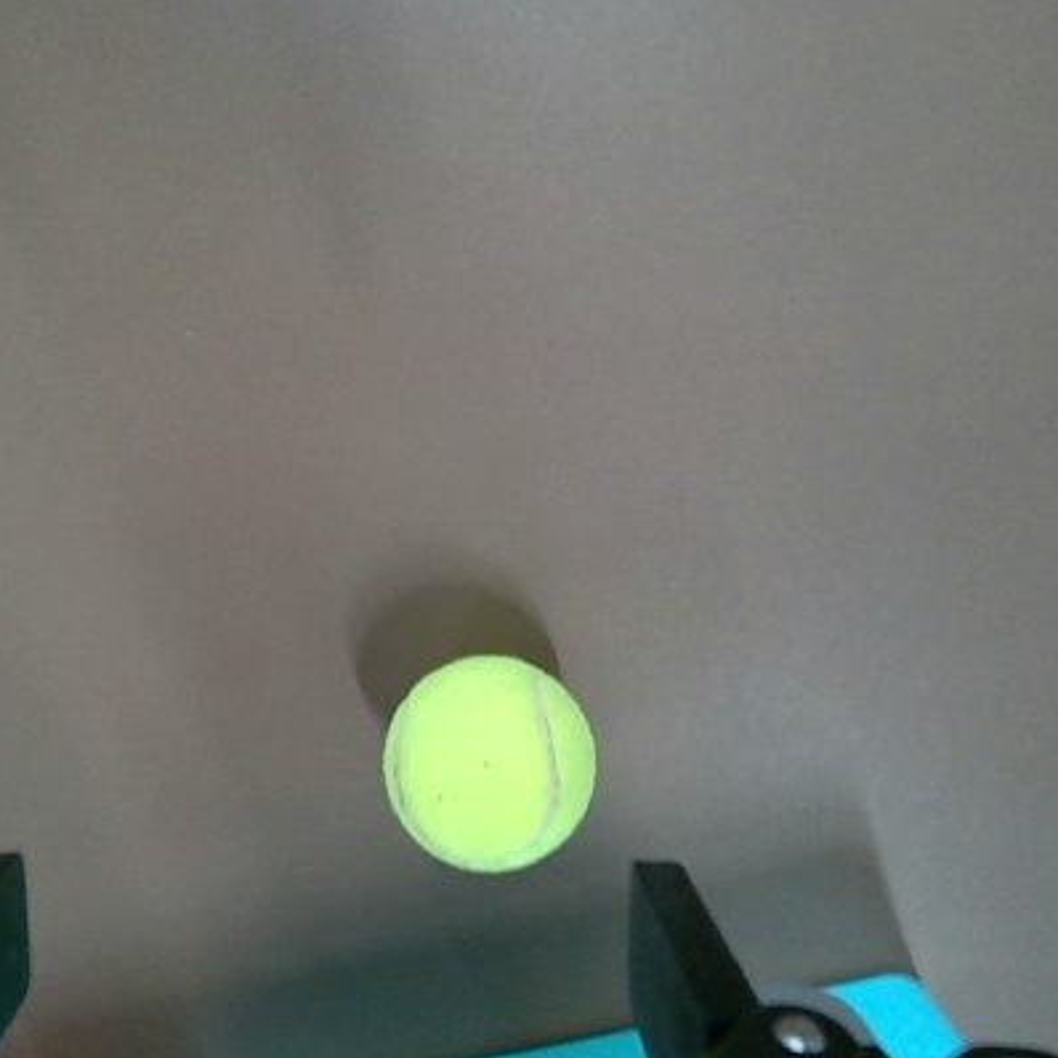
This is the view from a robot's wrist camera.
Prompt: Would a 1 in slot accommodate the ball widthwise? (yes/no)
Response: No

